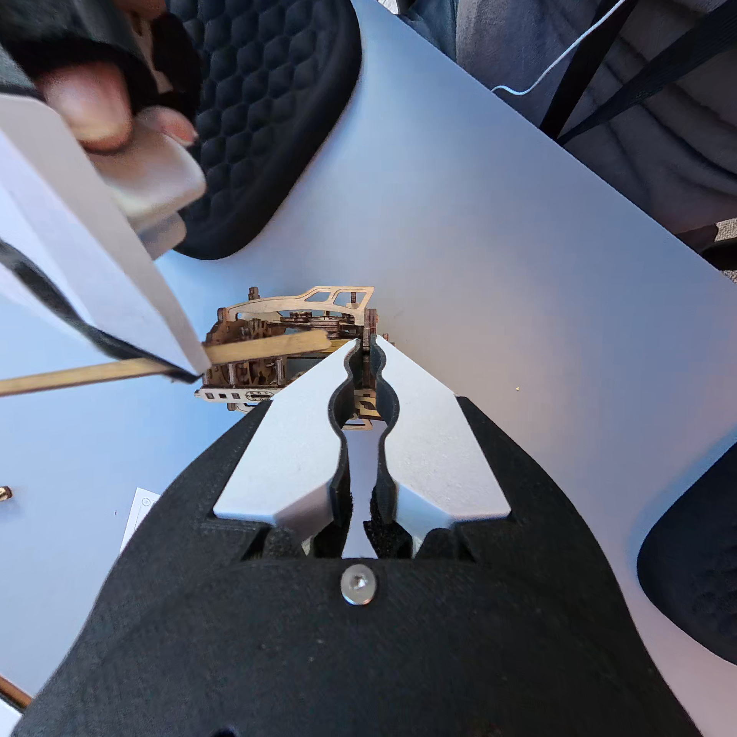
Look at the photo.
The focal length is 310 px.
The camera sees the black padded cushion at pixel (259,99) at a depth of 18 cm.
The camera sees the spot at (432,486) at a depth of 7 cm.
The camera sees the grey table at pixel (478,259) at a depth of 20 cm.
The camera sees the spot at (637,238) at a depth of 19 cm.
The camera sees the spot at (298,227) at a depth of 21 cm.
